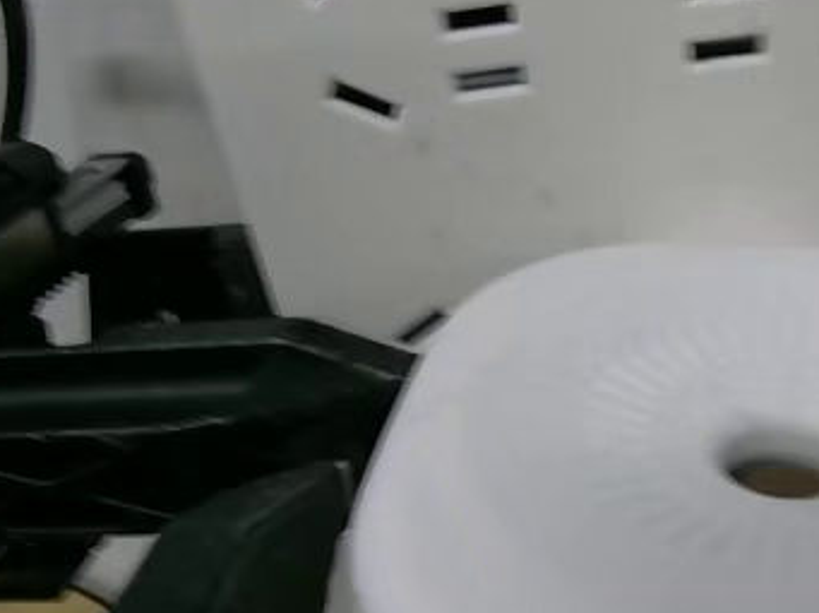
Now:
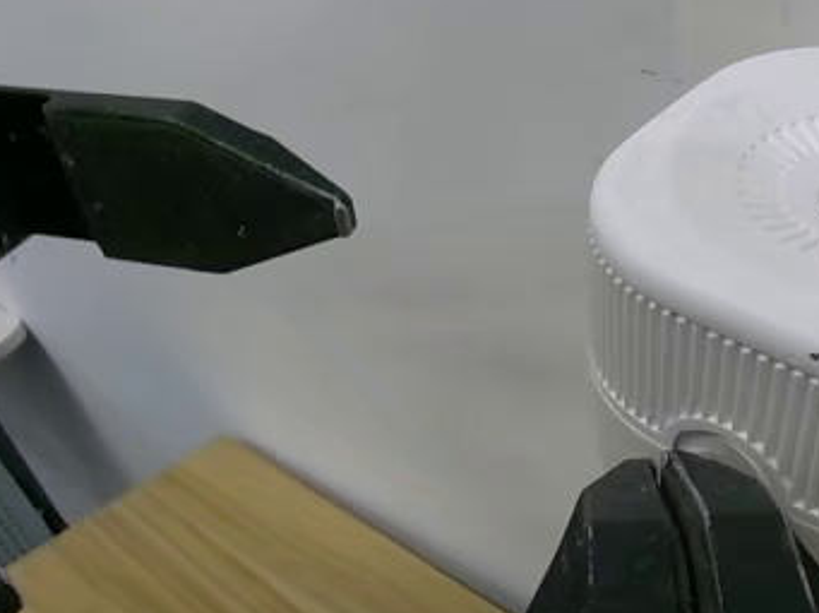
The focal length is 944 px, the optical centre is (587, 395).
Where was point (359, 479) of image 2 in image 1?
hidden
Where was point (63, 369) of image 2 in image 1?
out of view
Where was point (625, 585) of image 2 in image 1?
on the gripper
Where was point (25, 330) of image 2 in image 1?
out of view
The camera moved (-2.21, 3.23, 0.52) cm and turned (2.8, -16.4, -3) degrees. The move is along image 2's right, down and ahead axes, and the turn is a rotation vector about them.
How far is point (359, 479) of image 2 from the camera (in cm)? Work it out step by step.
In image 1: hidden, so can't triangulate
Depth by eye ≈ 47.3 cm
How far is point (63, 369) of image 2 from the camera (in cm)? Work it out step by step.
In image 1: out of view, so can't triangulate
Depth by eye ≈ 79.6 cm
